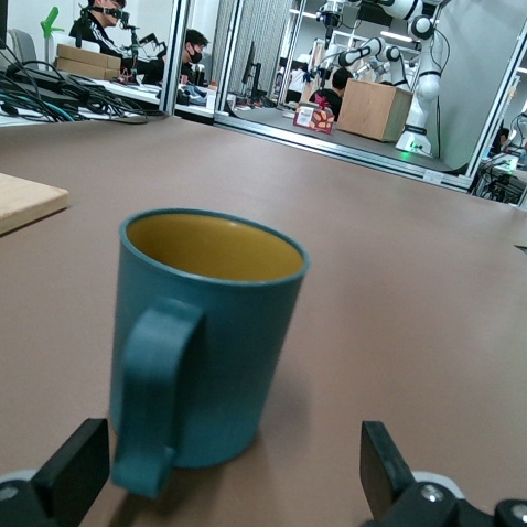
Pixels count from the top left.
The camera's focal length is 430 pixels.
Pushing it toward the image centre, which direction does the handle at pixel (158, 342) go: right or left? right
After a horizontal flip of this frame, like a selfie preview, where would the handle appear: right or left? right
